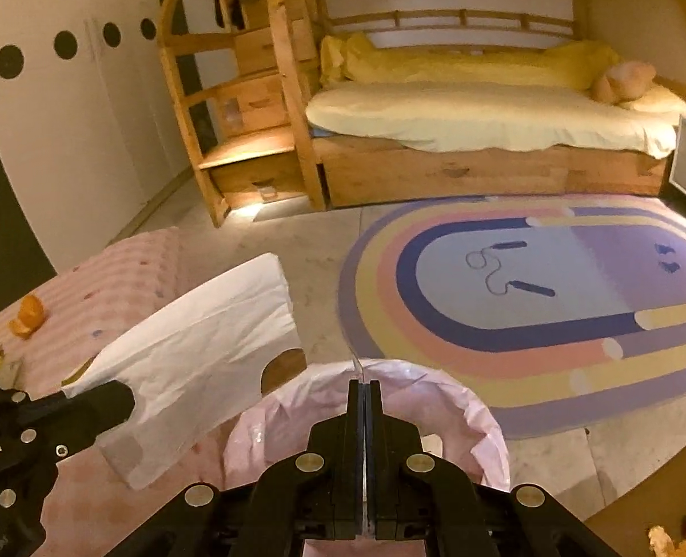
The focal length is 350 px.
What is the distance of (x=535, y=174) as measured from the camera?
1.138 metres

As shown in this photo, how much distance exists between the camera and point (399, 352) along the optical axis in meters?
0.740

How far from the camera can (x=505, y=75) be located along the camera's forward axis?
1693 millimetres

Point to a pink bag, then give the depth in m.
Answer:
(462, 421), 0.322 m

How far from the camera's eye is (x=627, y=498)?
18.2 cm

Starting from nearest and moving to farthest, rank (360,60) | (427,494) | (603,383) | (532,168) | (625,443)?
(427,494)
(625,443)
(603,383)
(532,168)
(360,60)

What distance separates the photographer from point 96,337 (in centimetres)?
27.9

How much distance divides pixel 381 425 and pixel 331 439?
0.015 meters

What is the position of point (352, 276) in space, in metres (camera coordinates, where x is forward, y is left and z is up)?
(0.978, -0.026, 0.005)

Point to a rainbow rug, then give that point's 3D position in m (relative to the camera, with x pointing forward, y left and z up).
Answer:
(559,295), at (0.773, -0.546, -0.035)

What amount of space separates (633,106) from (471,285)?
1369 millimetres

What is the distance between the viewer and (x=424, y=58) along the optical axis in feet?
6.015

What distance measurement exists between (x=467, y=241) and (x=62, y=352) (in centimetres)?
101.8

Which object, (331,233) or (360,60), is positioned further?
(360,60)

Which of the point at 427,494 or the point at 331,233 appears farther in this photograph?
the point at 331,233

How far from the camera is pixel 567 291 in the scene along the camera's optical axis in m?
0.778

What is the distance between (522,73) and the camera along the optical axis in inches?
65.78

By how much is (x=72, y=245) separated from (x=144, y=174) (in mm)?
688

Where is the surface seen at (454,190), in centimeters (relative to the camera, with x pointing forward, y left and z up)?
(122.2, -40.2, 32.8)
